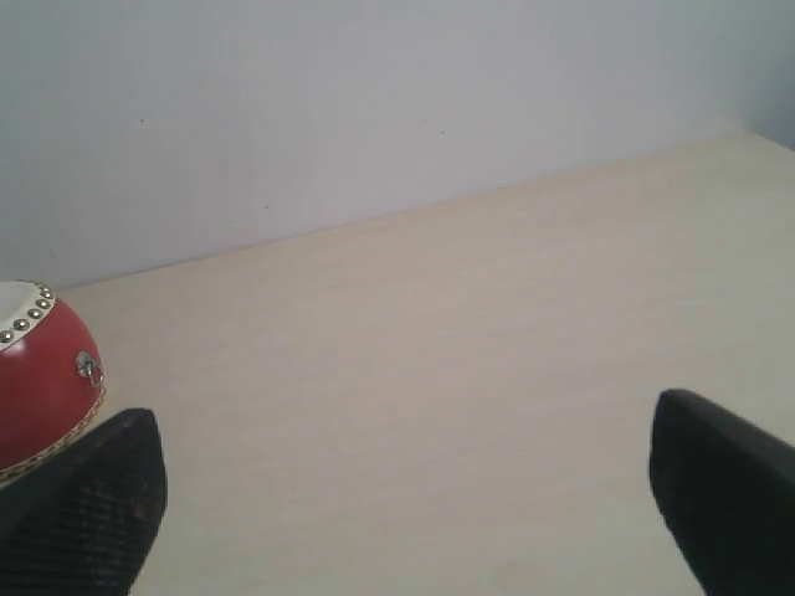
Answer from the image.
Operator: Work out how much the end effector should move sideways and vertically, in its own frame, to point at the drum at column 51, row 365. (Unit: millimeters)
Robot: 242 to the left / 140 down
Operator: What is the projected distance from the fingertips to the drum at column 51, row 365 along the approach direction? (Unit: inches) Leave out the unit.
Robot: 11.4
